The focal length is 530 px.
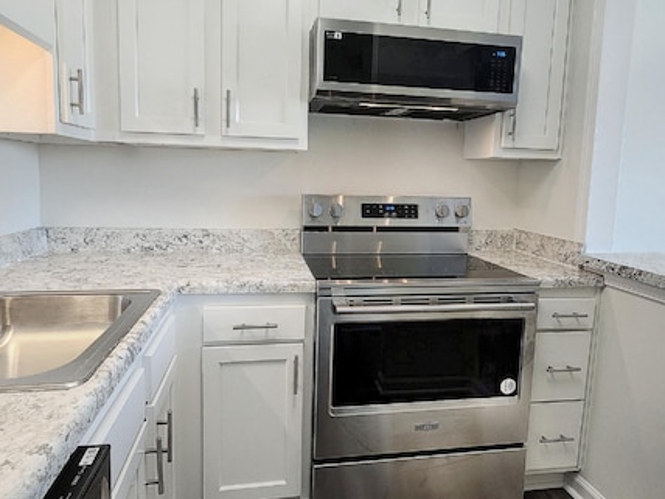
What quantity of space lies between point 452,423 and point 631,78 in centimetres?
161

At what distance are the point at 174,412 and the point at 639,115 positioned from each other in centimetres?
221

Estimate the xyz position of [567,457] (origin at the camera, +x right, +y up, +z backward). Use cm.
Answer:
(96, -85, -211)

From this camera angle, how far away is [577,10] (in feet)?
7.27

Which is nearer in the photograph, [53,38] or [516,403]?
[53,38]

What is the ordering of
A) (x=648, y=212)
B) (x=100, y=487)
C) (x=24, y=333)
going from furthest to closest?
(x=648, y=212) → (x=24, y=333) → (x=100, y=487)

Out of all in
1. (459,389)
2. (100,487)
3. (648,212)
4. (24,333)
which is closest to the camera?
(100,487)

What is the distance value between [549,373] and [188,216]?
165 cm

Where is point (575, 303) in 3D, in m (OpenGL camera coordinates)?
(0.95, -0.21, -2.03)

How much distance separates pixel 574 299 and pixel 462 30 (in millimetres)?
1145

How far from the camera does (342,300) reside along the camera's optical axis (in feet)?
5.94

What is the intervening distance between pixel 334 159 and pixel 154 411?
1.43 meters

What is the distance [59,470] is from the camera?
2.34 ft

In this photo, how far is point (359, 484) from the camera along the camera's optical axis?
188 cm

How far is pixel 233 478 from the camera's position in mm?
1868

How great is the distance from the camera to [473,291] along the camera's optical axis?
1.89 metres

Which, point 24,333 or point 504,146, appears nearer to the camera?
point 24,333

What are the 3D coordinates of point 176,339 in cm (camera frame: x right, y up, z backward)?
(-52, -30, -176)

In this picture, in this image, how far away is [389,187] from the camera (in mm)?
2512

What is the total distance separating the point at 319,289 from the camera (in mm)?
1810

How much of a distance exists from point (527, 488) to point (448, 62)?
1.77 meters

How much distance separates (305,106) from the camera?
6.85ft

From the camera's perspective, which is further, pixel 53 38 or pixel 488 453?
pixel 488 453
